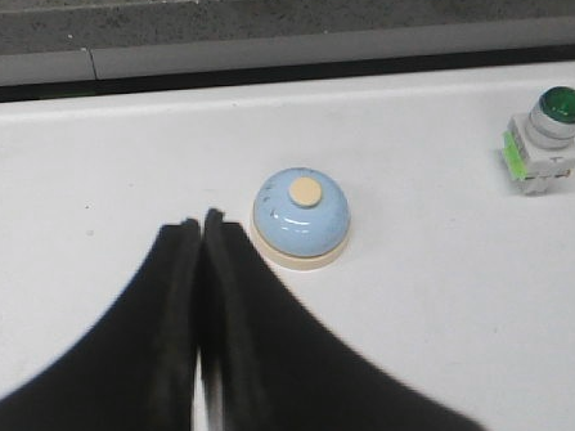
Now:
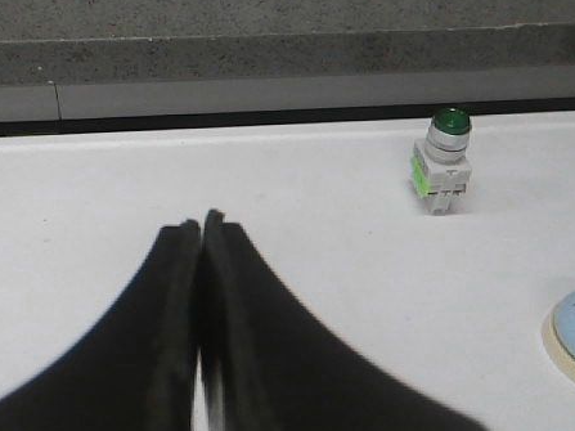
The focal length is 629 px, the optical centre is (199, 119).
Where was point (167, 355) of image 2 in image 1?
on the gripper
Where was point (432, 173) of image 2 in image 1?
[532, 160]
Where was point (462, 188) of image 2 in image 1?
[565, 173]
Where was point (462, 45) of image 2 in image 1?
out of view
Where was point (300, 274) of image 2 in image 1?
[372, 278]
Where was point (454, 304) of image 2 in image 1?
[550, 315]
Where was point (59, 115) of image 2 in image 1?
[96, 75]
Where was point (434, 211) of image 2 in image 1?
[528, 193]
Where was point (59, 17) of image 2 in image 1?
out of view
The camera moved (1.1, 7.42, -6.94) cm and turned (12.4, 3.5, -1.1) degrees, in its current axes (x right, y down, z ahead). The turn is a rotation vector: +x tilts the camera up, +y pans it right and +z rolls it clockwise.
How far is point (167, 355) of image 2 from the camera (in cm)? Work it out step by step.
Match in image 1: it moves with the camera, so can't triangulate
Estimated depth: about 7.4 cm
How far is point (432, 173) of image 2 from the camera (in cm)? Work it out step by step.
Match in image 1: (532, 160)
Lens distortion: small
With the camera's turn undone = (532, 160) rotated by (-12.4, -3.5, 1.1) degrees = (494, 304)
Shift in y = 304 - 173 = 131 px
Pixels from centre = 304 - 119 = 185 px
Depth = (focal length * move down - pixels from centre * move ahead) / shift = (629 * 7.42 - 185 * (-6.94)) / 131 = (4667.18 - (-1283.9)) / 131 = 5951.08 / 131 = 45.4 cm
